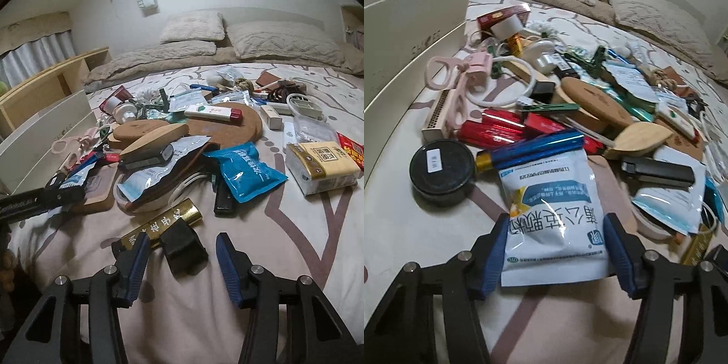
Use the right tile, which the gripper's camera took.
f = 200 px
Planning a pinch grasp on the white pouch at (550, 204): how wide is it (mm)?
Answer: Looks like 57 mm.
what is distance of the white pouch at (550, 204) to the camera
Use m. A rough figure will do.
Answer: The depth is 0.11 m.
